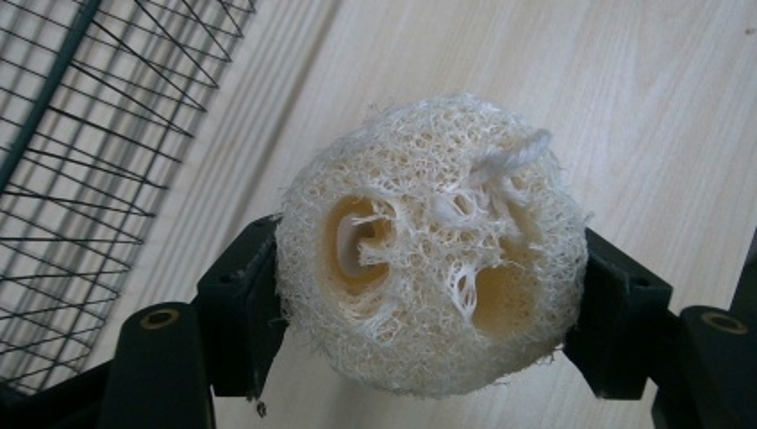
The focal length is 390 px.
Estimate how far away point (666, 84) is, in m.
0.182
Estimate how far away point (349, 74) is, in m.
0.184
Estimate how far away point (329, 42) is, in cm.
18.5
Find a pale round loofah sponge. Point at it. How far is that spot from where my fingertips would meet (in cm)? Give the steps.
Where the fingertips would meet: at (411, 240), depth: about 11.4 cm
Pale round loofah sponge: at (429, 235), depth: about 7.5 cm
Forward = object depth - fingertip depth = 7.5 - 11.4 = -3.9 cm
Right of the fingertips: about 0.0 cm
Down from the fingertips: about -0.4 cm
Total distance = sqrt(forward^2 + right^2 + down^2) = sqrt((-3.9)^2 + 0.0^2 + (-0.4)^2) = 3.9 cm
